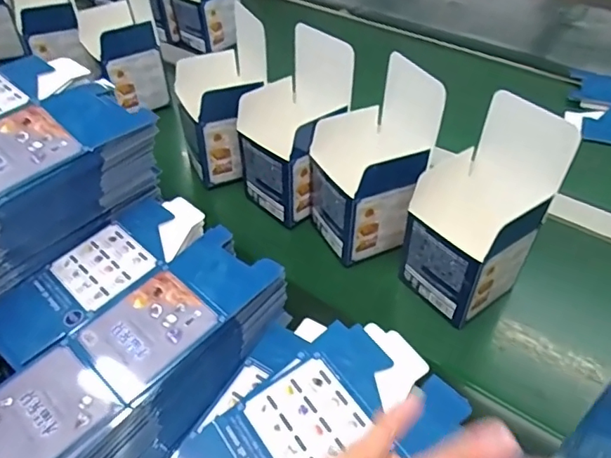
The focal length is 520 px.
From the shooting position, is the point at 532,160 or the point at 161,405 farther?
the point at 532,160

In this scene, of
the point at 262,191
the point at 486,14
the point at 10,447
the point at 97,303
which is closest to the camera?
the point at 10,447

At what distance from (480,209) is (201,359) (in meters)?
0.258

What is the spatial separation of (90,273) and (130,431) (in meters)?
0.136

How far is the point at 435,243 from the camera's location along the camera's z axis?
1.479 feet

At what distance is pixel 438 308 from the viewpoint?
479 millimetres

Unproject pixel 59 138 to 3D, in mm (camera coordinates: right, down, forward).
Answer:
(-198, -73, 415)

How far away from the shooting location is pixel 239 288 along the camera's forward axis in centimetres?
39.9

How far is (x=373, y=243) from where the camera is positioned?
1.710 feet

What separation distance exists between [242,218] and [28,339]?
31.4 centimetres

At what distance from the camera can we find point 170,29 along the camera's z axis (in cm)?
83.8

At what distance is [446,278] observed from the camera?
18.00 inches

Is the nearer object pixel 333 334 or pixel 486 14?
pixel 333 334

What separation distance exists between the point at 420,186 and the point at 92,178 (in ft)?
0.910

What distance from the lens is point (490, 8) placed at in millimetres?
926

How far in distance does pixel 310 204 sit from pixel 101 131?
0.739 ft

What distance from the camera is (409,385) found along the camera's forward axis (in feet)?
1.195

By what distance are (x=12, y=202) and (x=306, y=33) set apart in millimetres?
315

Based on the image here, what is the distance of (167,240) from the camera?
44.1 cm

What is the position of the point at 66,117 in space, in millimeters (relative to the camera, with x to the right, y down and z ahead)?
(-198, -92, 429)

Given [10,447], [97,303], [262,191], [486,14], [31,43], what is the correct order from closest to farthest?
1. [10,447]
2. [97,303]
3. [262,191]
4. [31,43]
5. [486,14]

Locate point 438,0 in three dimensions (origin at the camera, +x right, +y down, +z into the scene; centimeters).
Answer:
(24.2, -41.6, 94.1)
